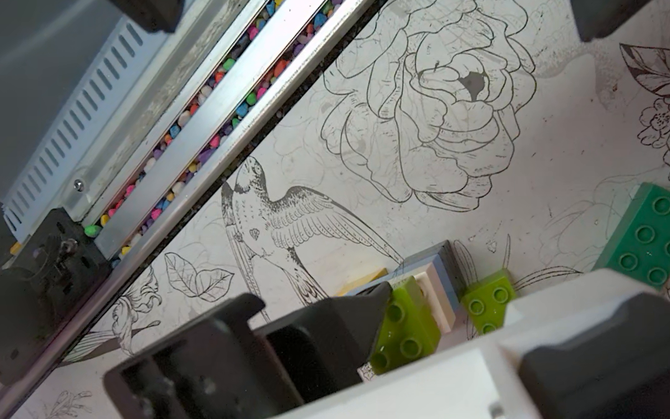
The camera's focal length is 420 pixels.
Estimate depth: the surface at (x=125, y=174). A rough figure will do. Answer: 14 inches
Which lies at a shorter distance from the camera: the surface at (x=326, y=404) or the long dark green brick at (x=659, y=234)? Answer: The surface at (x=326, y=404)
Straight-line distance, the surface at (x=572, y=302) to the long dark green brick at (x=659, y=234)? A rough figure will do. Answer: 7 inches
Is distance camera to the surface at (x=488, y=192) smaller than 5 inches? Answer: No
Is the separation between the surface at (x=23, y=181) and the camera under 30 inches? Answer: Yes
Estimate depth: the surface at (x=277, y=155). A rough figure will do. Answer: 12 inches
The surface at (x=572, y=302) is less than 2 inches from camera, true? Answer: No
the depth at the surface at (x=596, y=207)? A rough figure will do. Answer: 9 inches
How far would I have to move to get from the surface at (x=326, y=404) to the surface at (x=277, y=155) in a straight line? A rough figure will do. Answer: 10 inches
